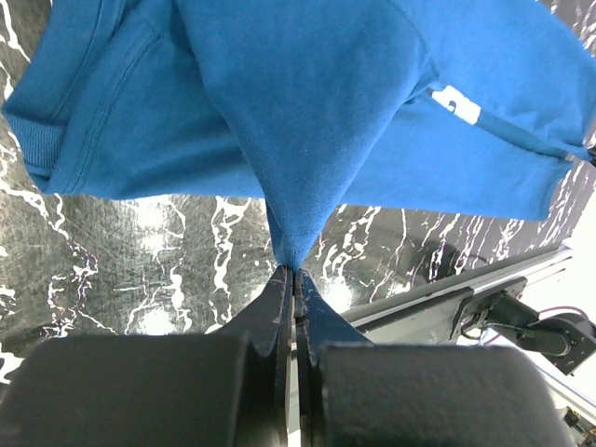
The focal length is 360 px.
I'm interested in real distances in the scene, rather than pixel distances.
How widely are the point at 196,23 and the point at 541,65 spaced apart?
0.383m

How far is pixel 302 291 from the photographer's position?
0.363ft

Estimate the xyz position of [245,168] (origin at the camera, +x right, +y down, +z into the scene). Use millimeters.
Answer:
(-35, -38, 235)

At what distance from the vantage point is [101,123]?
0.580ft

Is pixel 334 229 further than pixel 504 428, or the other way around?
pixel 334 229

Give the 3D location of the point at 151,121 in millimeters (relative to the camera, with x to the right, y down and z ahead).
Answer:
(-78, -56, 191)

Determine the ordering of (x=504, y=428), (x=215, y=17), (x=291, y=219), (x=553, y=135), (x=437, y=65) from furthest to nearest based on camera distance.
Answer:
(x=553, y=135)
(x=437, y=65)
(x=215, y=17)
(x=291, y=219)
(x=504, y=428)

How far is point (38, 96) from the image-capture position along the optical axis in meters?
0.166

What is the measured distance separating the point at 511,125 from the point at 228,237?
13.52 inches

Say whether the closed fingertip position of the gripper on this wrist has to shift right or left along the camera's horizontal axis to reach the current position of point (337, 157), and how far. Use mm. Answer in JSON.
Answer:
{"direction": "right", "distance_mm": 21}

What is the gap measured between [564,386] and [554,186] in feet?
1.665

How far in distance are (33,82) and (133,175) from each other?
6.0 cm

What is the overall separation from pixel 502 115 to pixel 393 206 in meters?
0.167

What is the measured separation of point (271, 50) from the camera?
19.4 cm

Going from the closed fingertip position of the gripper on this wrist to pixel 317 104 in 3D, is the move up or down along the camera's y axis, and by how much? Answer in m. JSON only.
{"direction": "up", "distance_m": 0.085}

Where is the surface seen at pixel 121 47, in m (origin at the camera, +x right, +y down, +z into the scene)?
(-0.085, -0.086, 0.171)

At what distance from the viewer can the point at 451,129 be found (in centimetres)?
34.3

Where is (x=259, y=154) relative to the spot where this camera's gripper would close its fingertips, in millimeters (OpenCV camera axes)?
(-17, -53, 18)

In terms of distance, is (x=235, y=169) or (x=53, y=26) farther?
(x=235, y=169)

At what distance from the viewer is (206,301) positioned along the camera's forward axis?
277 millimetres

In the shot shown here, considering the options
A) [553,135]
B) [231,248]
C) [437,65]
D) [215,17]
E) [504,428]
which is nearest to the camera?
[504,428]

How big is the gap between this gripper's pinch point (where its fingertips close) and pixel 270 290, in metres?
0.038

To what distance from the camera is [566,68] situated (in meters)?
0.417

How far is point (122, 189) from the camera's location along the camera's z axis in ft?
0.651

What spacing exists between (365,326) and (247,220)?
229 millimetres

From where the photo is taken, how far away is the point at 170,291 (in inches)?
10.06

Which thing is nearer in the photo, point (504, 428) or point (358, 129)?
point (504, 428)
